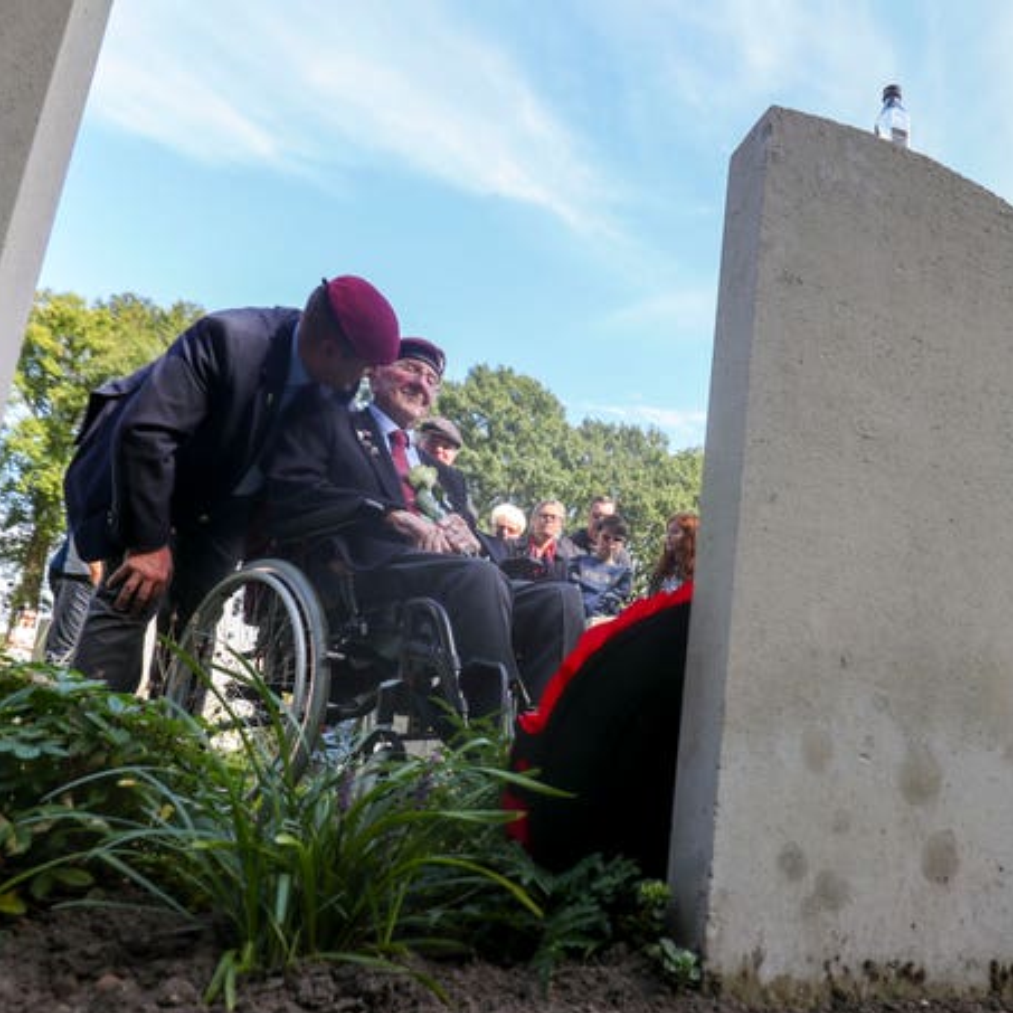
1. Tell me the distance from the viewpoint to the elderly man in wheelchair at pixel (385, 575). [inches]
Roughly 106.1 inches.
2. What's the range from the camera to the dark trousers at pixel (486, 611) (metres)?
Roughly 2.723 metres from the viewpoint.
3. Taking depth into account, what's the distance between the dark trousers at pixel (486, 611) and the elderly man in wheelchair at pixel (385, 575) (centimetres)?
Somewhere around 25.8 centimetres.
